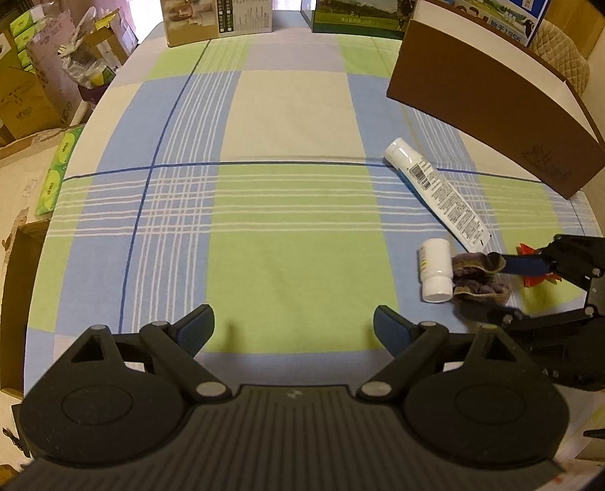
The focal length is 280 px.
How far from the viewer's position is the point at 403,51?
0.837 feet

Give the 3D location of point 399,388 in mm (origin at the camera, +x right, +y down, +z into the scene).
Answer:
(26, 37, 61)

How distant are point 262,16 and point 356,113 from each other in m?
0.262

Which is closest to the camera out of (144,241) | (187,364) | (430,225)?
(187,364)

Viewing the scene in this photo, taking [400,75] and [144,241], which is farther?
[400,75]

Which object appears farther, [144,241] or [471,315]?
[144,241]

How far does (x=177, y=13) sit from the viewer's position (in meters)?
0.305

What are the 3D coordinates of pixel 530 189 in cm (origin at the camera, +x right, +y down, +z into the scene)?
(31.9, -7.1, 28.1)

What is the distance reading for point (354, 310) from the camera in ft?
0.678

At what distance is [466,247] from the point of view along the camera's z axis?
0.760 feet

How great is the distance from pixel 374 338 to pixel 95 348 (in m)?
0.181

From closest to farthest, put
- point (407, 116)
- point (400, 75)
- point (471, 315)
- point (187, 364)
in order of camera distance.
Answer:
1. point (187, 364)
2. point (471, 315)
3. point (400, 75)
4. point (407, 116)

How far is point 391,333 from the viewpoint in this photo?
0.388 feet

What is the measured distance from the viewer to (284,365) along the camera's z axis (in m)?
0.186

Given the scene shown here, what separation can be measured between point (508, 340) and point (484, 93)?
0.312 m

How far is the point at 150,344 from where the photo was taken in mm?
78

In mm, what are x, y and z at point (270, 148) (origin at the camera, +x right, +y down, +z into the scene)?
(-25, -92, 270)

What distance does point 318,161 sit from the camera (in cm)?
26.7

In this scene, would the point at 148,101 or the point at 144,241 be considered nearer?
the point at 144,241

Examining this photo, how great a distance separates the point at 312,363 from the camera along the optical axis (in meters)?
0.188

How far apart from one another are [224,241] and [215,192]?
0.164ft

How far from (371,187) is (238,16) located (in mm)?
367

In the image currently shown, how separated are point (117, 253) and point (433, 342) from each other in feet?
0.794
